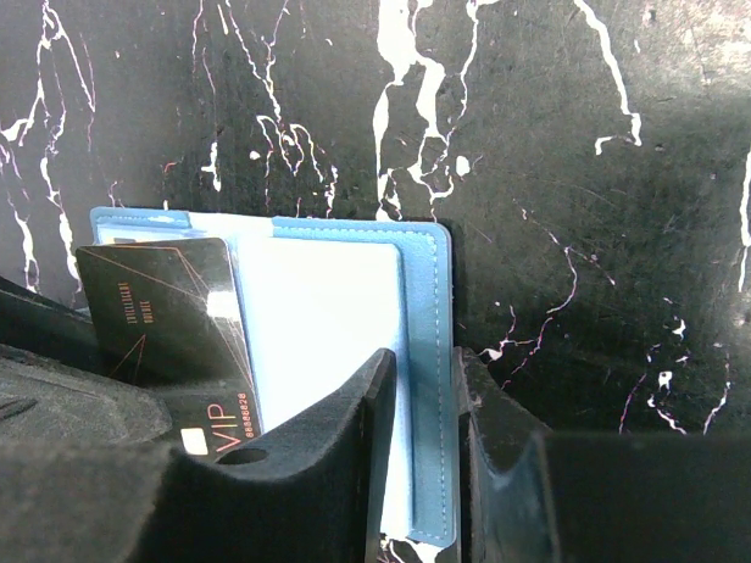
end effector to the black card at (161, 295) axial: 33 millimetres
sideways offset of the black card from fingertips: left: 88 millimetres
